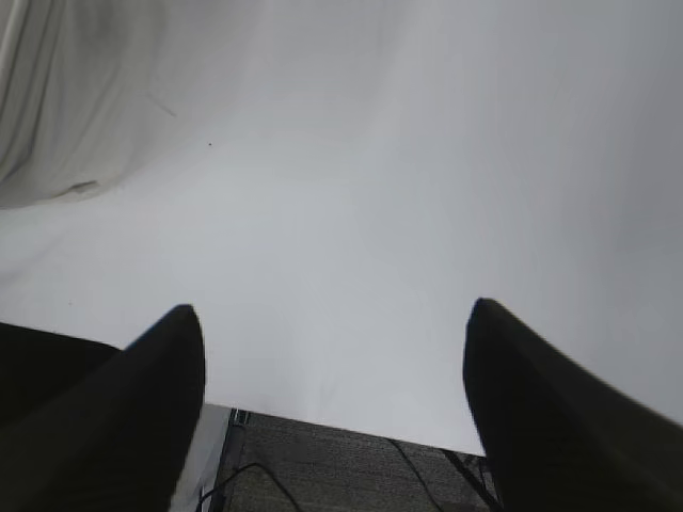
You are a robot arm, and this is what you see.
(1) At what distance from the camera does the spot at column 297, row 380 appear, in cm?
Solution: 31.6 cm
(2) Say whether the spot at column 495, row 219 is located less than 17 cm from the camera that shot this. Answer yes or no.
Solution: No
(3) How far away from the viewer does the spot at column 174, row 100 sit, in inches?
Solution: 11.4 in
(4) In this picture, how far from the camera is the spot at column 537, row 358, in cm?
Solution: 9.2 cm
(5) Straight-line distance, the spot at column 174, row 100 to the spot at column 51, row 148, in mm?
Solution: 67 mm
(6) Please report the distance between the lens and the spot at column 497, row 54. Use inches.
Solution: 11.7 in
